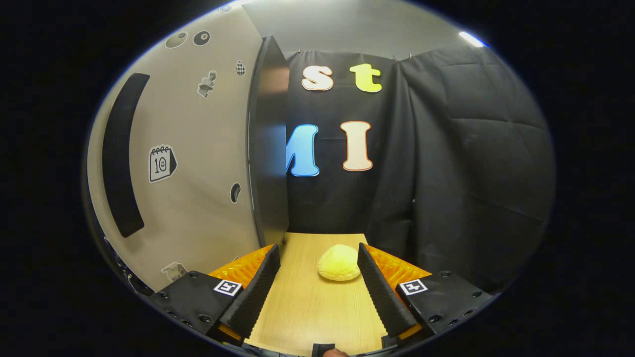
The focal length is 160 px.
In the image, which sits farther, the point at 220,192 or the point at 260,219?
the point at 260,219

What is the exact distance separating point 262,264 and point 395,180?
827 millimetres

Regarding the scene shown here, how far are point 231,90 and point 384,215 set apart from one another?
90.4 centimetres

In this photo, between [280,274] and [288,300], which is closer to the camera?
[288,300]

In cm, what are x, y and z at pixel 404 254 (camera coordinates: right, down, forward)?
(49.6, 47.3, 73.2)

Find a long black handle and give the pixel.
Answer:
(121,153)

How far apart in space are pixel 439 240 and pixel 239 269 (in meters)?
0.81

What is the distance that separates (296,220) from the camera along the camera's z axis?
84.5 centimetres

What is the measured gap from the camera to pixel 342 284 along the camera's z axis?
420mm

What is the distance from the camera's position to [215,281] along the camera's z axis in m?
0.06

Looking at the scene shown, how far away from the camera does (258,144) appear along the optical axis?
357 millimetres

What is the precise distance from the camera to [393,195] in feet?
2.59

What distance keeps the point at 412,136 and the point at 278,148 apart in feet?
2.21

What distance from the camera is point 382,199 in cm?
81.9

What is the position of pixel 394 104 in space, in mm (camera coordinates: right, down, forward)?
(446, -520, 751)

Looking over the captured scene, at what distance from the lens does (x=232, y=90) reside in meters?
0.23

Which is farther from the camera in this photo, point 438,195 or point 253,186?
point 438,195

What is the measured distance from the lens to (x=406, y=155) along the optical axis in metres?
0.74
